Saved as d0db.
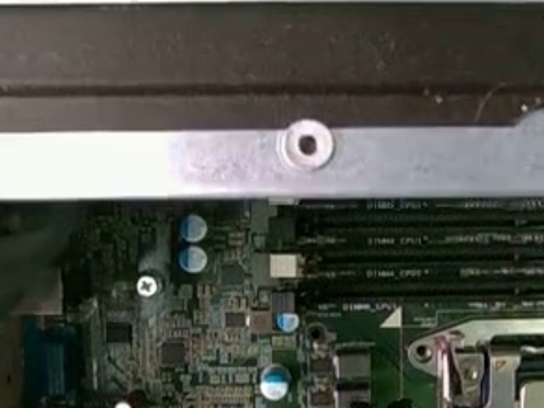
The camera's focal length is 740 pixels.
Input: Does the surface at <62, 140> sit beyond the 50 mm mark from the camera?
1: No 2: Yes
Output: 2
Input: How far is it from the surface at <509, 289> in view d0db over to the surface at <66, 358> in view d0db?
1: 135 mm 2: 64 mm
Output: 1
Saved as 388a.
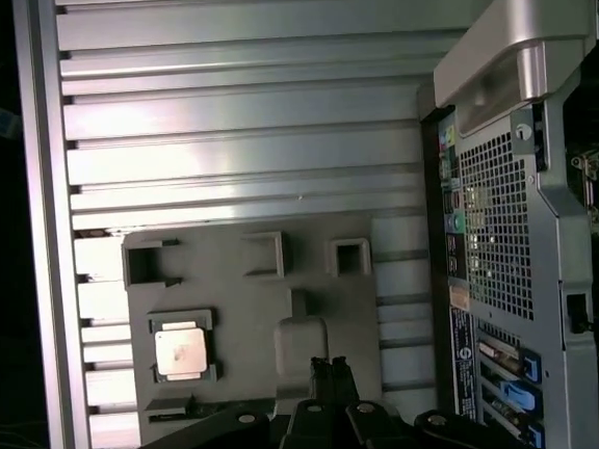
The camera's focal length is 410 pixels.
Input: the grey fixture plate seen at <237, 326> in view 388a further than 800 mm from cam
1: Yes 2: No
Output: 2
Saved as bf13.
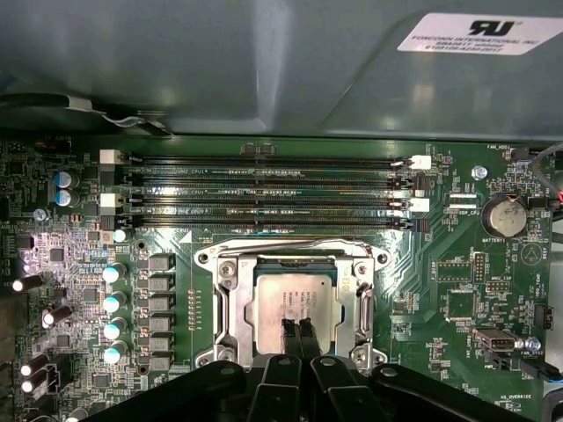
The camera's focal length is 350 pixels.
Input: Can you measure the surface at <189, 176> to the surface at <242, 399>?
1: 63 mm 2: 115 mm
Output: 2
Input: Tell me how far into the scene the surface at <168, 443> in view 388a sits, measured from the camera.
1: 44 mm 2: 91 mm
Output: 2
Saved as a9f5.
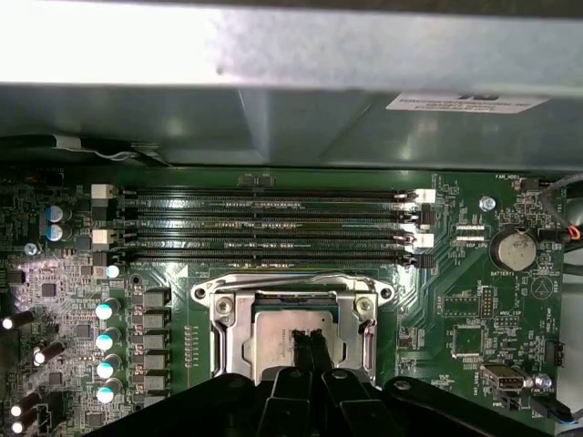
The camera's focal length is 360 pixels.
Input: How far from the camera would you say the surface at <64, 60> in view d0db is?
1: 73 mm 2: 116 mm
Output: 1
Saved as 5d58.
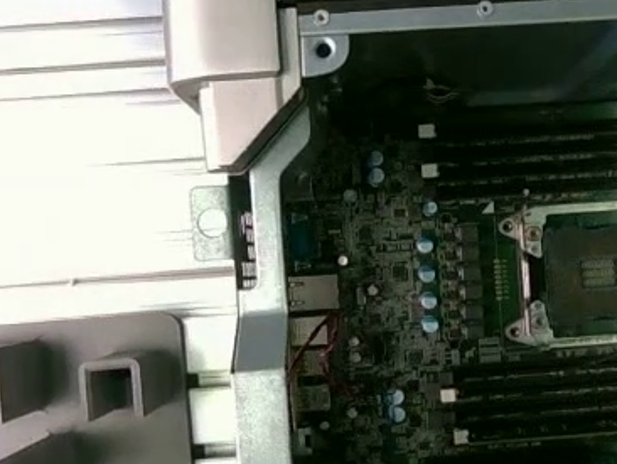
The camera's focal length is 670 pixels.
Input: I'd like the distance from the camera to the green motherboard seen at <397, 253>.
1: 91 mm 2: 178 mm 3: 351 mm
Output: 3
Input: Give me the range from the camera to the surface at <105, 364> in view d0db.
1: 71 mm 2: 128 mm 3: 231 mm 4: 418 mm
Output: 3
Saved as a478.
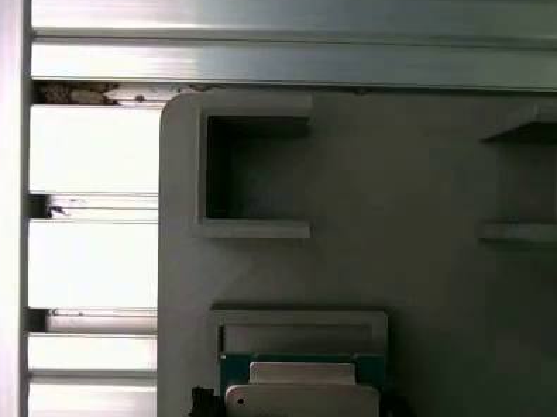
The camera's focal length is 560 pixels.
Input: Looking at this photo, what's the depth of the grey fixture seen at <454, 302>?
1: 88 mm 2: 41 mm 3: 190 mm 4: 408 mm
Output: 3
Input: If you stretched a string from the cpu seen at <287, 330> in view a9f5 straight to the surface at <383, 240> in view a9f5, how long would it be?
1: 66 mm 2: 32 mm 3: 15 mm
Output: 1
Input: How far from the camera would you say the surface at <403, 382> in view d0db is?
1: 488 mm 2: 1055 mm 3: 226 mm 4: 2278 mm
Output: 3
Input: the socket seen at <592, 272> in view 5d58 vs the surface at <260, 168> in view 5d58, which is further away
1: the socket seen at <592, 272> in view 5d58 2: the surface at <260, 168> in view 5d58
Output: 1
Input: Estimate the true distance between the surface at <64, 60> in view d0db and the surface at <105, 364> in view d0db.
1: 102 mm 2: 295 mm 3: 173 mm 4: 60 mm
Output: 3
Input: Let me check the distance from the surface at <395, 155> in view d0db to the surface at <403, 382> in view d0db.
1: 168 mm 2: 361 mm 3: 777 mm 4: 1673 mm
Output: 1
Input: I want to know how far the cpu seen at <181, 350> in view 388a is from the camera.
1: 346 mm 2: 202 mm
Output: 1
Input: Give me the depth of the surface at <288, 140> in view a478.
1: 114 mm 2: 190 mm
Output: 2
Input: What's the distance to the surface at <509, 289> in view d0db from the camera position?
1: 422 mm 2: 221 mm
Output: 2
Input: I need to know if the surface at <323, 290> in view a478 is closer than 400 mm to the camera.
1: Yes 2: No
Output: 1
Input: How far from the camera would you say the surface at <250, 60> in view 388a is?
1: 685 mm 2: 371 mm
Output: 2
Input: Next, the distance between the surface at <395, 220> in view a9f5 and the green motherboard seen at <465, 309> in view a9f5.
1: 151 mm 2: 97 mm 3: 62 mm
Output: 3
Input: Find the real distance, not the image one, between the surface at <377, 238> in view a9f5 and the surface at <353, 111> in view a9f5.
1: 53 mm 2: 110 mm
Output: 2
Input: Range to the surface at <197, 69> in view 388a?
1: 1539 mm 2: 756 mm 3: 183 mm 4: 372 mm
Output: 4
